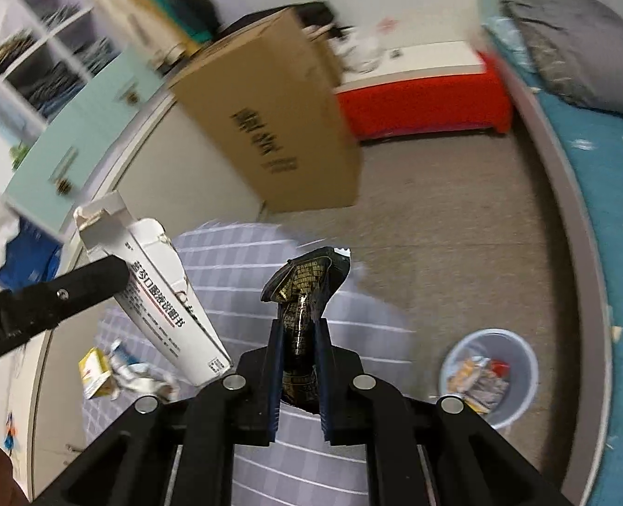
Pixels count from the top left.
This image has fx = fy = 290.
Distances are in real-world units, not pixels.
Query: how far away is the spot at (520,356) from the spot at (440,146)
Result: The estimated distance from the spot at (520,356) to the spot at (440,146) is 1027 millimetres.
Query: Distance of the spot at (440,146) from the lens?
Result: The range from the camera to the spot at (440,146) is 1214 millimetres.
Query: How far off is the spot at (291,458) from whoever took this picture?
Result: The camera is separated from the spot at (291,458) by 226 millimetres.
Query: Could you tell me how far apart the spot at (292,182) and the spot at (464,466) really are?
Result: A string stretched from the spot at (292,182) to the spot at (464,466) would measure 1218 millimetres.
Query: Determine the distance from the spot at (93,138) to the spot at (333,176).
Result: Measured in 3D, the distance from the spot at (93,138) to the spot at (333,176) is 928 millimetres.
